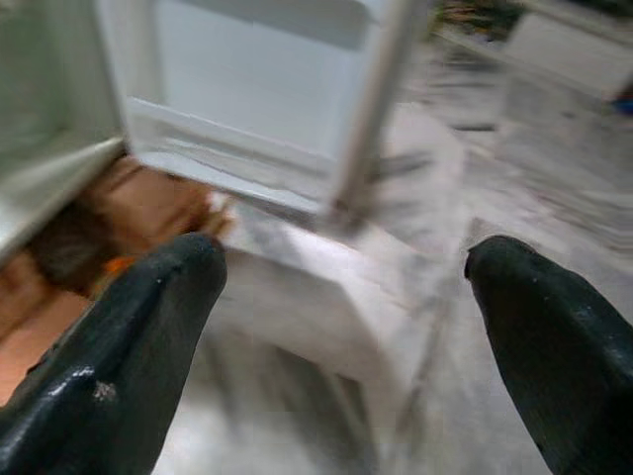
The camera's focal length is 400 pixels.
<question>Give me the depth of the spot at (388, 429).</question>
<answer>I'd estimate 76 centimetres.</answer>
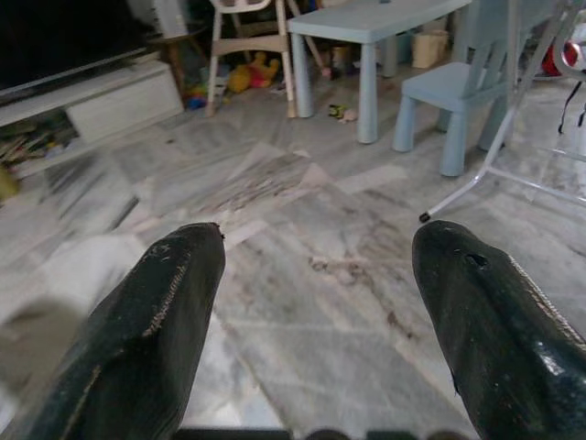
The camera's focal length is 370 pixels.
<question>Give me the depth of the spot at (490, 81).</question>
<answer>I'd estimate 120 centimetres.</answer>
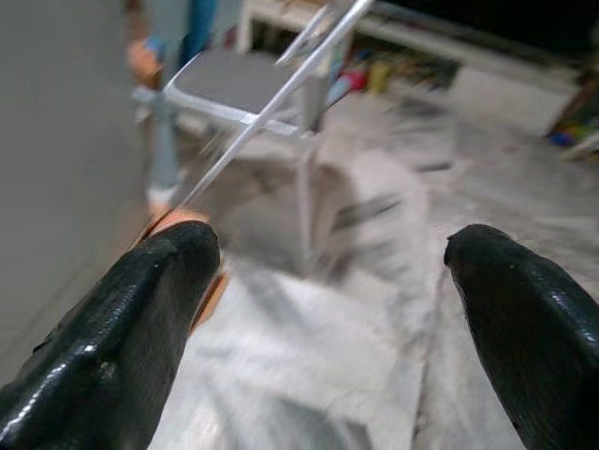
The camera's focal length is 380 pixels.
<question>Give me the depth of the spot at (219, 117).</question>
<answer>I'd estimate 83 centimetres.</answer>
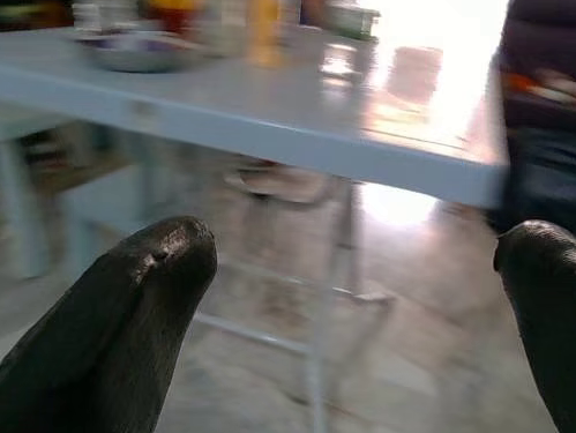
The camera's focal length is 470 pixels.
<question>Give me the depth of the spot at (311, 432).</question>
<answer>I'd estimate 96 centimetres.</answer>
